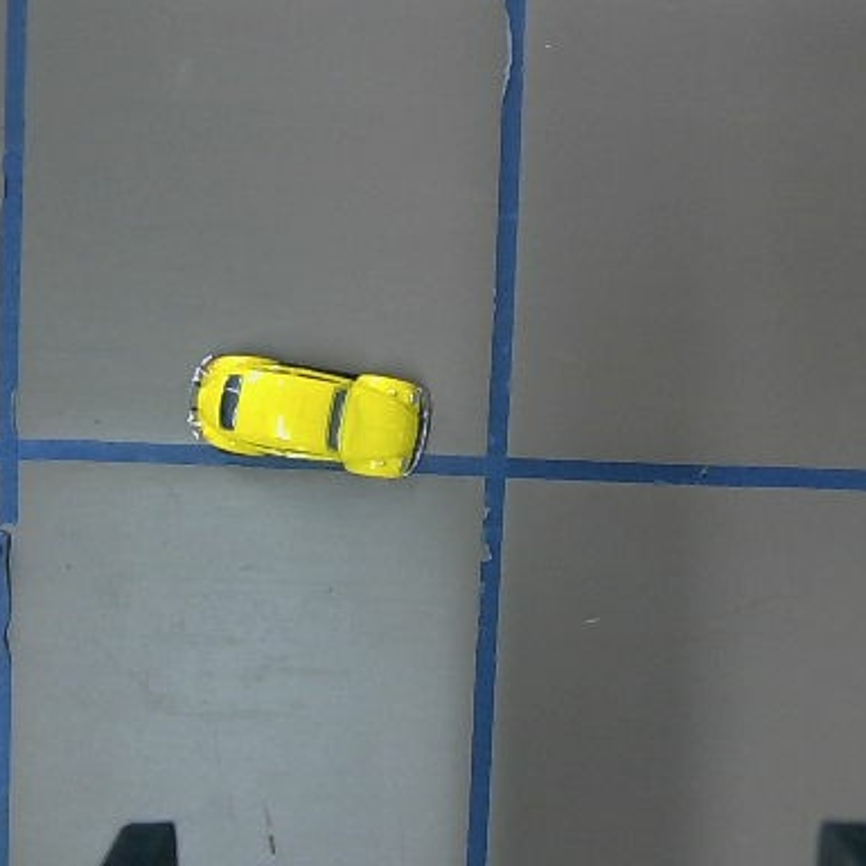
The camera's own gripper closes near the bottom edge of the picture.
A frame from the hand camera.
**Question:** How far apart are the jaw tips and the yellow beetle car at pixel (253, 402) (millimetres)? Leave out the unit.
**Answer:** 341

